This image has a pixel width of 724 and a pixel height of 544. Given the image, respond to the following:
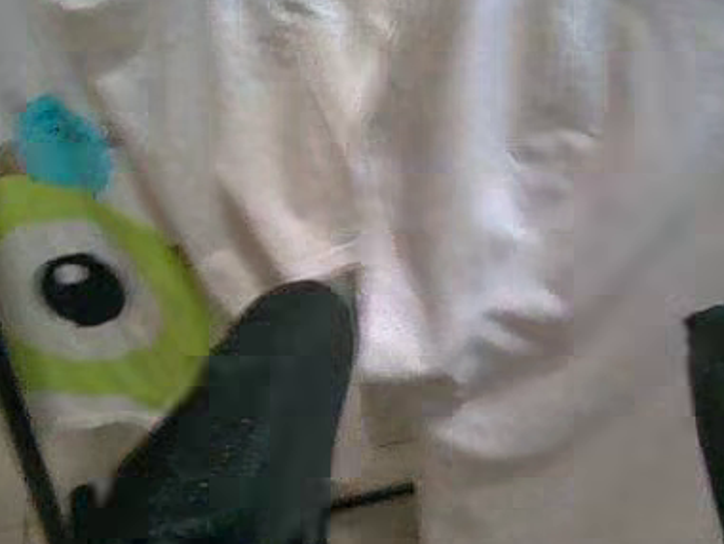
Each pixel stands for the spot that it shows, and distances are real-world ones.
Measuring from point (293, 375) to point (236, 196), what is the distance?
48.5 cm

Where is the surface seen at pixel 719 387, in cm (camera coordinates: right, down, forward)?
(4.1, 1.3, 8.5)

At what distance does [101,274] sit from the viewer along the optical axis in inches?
29.35

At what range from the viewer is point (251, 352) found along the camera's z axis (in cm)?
8.0

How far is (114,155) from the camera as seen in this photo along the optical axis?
24.92 inches

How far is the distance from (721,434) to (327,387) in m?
0.046

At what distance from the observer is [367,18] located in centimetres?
60.8

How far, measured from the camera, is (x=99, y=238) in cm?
71.4

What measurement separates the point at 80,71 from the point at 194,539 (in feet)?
1.923

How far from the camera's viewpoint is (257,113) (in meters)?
0.530

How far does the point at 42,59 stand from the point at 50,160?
94 mm

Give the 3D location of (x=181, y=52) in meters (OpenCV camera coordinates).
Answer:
(-0.119, -0.147, 0.536)

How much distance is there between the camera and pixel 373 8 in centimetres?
60.5

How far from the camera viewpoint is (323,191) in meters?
0.539

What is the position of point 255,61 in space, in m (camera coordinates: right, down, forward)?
(-0.068, -0.137, 0.516)

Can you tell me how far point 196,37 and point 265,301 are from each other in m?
0.467

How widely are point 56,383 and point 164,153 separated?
378 mm

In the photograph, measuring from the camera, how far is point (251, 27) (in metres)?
0.507
